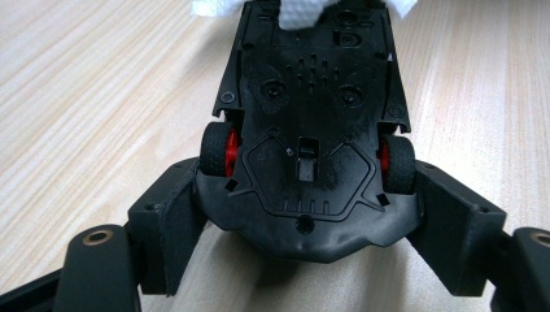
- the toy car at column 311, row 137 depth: 8 centimetres
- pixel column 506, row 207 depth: 11 centimetres
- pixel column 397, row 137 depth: 8 centimetres
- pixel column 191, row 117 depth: 14 centimetres
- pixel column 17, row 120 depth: 15 centimetres
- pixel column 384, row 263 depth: 10 centimetres
